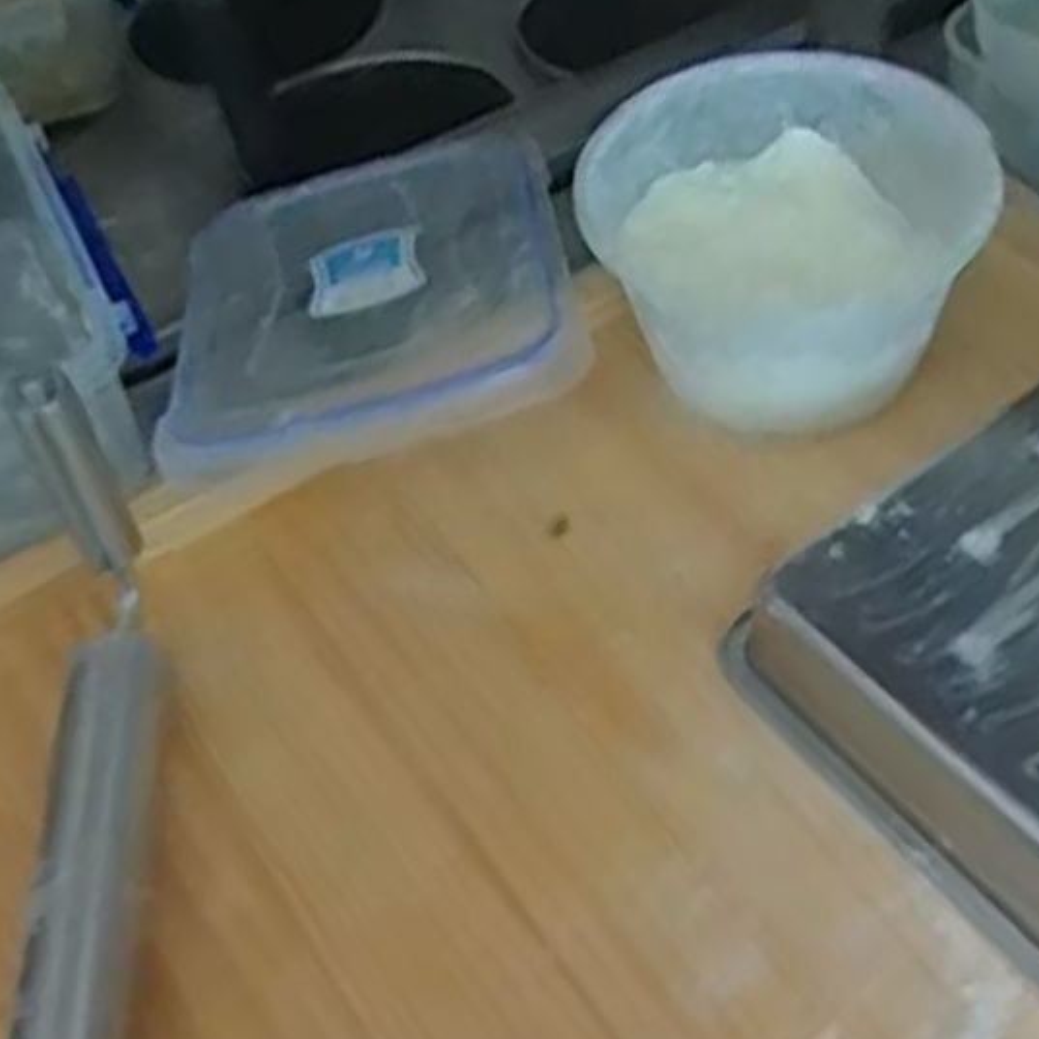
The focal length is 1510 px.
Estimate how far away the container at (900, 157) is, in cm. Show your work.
Edges: (574, 207), (1003, 207)
True size ≈ 18.0 cm
Size in pixels = 1003 - 574 = 429 px
Distance from the camera = focal length * true size / size in pixels = 1510 * 18.0 / 429 = 63.4 cm
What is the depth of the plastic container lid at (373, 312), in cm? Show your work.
Edges: (153, 433), (580, 309)
True size ≈ 20.3 cm
Size in pixels = sqrt((580 - 153)^2 + (433 - 309)^2) = 445 px
Distance from the camera = focal length * true size / size in pixels = 1510 * 20.3 / 445 = 68.9 cm
